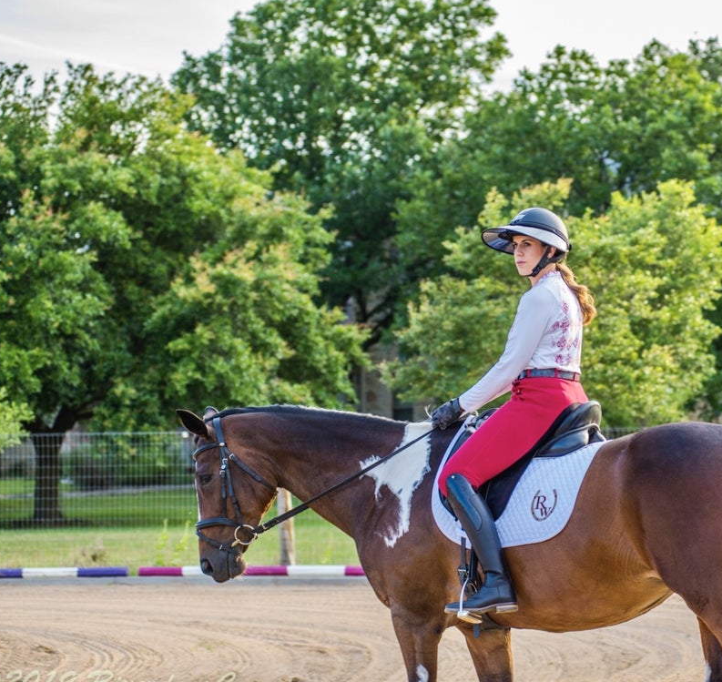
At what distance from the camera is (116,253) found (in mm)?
25219

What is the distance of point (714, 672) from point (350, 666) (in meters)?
3.65

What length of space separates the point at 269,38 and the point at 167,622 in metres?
30.1

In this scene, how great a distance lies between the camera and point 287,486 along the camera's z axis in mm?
6211

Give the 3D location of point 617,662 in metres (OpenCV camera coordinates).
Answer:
(2.09, 2.61, 8.36)

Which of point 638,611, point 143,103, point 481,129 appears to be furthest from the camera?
point 481,129

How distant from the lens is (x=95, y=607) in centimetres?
1140

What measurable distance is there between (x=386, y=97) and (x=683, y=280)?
15.7 metres

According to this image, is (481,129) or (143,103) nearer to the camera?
(143,103)

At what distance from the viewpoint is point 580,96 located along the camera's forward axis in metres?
31.4

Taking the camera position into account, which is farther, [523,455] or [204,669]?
[204,669]

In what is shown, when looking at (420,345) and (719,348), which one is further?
(719,348)

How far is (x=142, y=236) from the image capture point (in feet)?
84.6

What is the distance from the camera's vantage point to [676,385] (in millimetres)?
22661

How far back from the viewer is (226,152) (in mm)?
31046

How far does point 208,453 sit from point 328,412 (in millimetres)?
758

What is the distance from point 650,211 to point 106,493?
572 inches

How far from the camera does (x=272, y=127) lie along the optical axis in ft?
119

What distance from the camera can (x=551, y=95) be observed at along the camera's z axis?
31.2 metres

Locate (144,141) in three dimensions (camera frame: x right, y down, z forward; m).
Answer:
(-5.49, -5.05, 26.20)

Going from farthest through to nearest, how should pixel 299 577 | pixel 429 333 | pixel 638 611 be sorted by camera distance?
pixel 429 333 → pixel 299 577 → pixel 638 611

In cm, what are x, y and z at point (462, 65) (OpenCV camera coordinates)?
(369, -1008, 3777)

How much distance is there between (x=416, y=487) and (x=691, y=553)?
1.61 m
